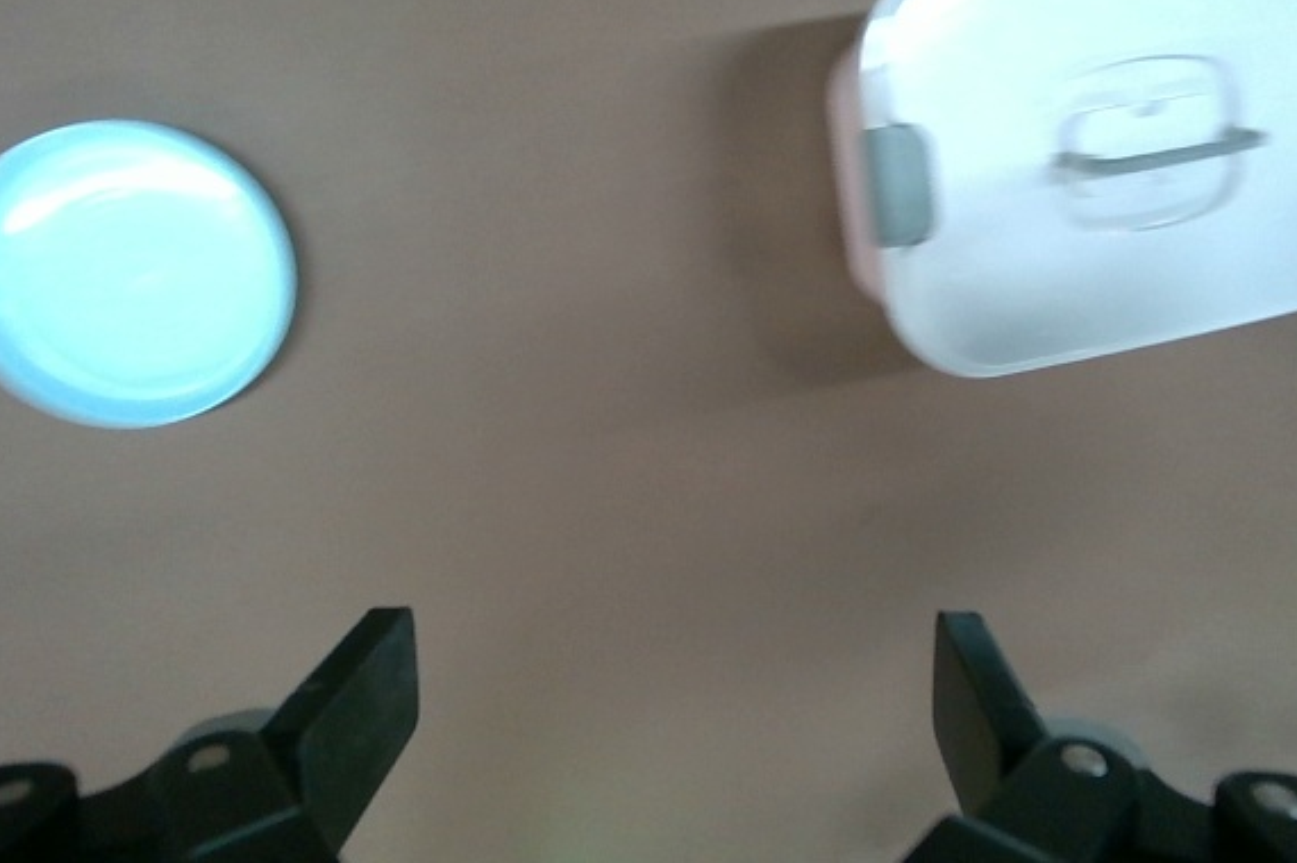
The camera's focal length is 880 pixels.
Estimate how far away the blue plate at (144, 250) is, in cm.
53.9
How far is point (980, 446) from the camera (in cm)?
68.1
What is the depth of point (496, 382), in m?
0.599
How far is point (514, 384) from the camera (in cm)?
60.2
